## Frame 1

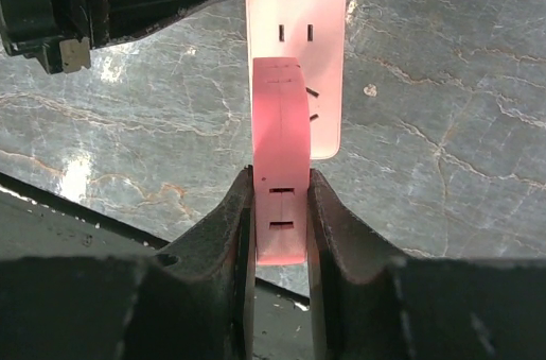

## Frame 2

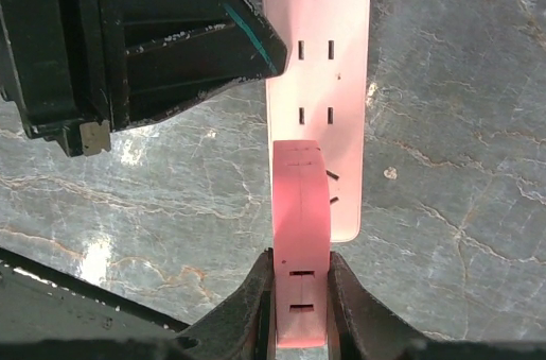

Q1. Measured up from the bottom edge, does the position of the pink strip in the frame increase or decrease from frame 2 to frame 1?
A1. increase

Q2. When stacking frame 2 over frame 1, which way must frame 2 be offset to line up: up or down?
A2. up

